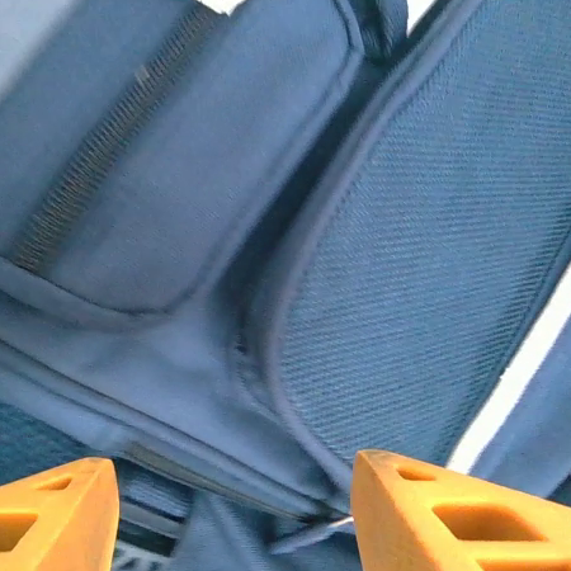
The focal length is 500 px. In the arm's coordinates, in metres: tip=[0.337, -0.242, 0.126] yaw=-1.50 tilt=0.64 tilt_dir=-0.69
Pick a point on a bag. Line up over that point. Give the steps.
Bag: pixel (244, 246)
Going straight down, the gripper lands at: (149, 417)
Error right in the image ~ 0.023 m
Error up in the image ~ 0.047 m
Image right, in the arm's axes = (cos(yaw), sin(yaw)) = (cos(-1.50), sin(-1.50)) = (0.071, -0.997)
Image up, in the arm's axes = (-sin(yaw), cos(yaw)) = (0.997, 0.071)
Move = error right * image right + error up * image up = 0.023 * (0.071, -0.997) + 0.047 * (0.997, 0.071) = (0.048, -0.020) m
Goal = tip + move = (0.337, -0.242) + (0.048, -0.020) = (0.385, -0.262) m
Distance to move = sqrt(0.048**2 + (-0.020)**2) = 0.052 m
Lined up before the move (within 0.02 m)? 0.052 >= 0.02, so no
